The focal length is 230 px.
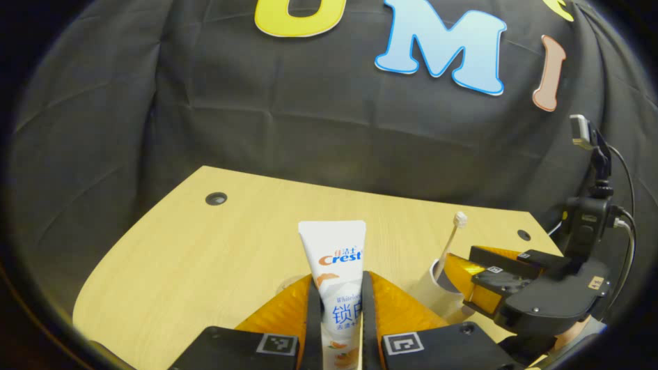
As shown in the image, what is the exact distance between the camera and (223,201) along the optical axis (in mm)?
543

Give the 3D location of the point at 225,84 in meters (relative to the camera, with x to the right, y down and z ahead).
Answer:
(-0.381, -0.406, 0.661)

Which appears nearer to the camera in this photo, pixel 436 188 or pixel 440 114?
pixel 440 114

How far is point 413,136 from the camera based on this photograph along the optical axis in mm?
662

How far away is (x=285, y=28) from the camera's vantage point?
1.819ft

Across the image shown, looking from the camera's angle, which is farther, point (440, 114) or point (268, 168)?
point (268, 168)

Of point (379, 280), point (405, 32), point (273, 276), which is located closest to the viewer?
point (379, 280)

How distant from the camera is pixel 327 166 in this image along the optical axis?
29.83 inches

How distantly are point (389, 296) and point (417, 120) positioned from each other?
0.659 metres

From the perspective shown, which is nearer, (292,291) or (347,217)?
(292,291)

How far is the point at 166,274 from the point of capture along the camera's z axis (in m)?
0.298

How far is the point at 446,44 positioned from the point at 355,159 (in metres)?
0.546

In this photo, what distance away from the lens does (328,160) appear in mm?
749

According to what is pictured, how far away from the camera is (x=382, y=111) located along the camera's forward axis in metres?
0.646

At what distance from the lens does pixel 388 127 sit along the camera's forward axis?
0.665 metres

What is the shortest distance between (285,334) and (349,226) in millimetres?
72

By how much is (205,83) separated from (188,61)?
0.160 meters

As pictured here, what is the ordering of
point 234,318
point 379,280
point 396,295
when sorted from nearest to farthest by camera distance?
point 396,295 → point 379,280 → point 234,318

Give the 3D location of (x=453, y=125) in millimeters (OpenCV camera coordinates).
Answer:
(405, -217, 613)

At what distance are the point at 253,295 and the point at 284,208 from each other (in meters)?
0.282

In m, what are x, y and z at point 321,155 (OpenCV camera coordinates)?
(-0.027, -0.115, 0.743)

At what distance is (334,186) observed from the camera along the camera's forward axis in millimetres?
789

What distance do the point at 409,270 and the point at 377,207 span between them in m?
0.247
